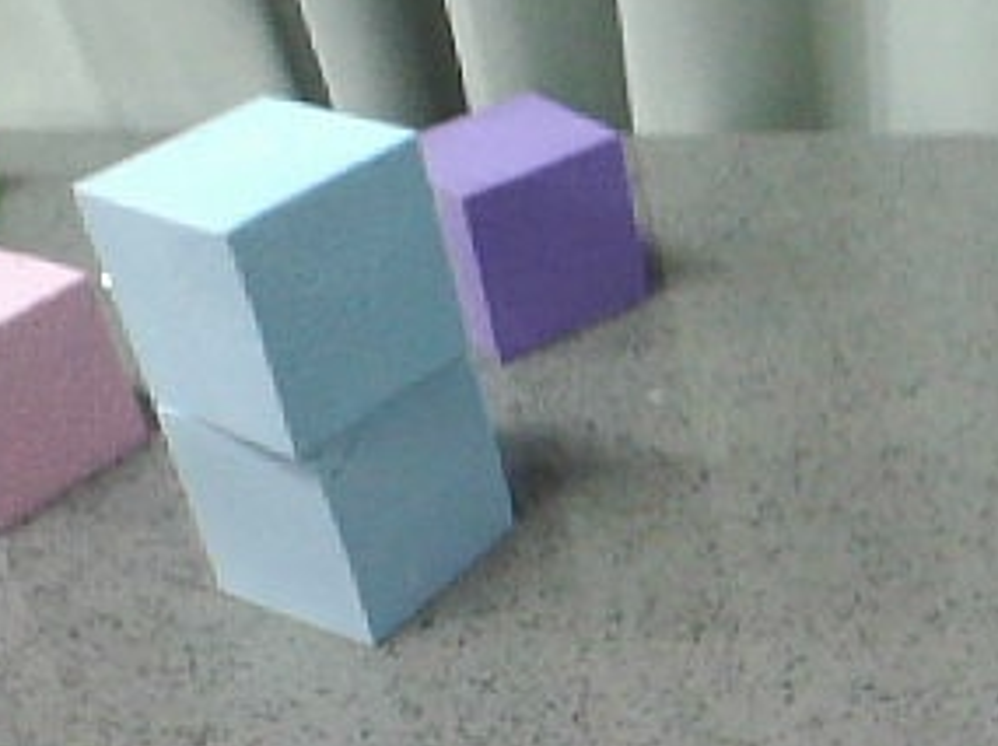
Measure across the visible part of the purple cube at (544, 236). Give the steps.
Real span ≈ 8.2 cm
Edges: (510, 99), (568, 334)
Apparent span = √((568 - 510)² + (334 - 99)²) = 242 px
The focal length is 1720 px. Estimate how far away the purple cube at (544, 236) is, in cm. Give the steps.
Distance from the camera = focal length × real span / apparent span = 1720 × 8.2 / 242 = 58.3 cm
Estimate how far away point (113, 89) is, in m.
0.802
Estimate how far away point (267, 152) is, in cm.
41.5
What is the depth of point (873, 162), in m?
0.649
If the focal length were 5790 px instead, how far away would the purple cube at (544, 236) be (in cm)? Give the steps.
Distance from the camera = focal length × real span / apparent span = 5790 × 8.2 / 242 = 196.2 cm
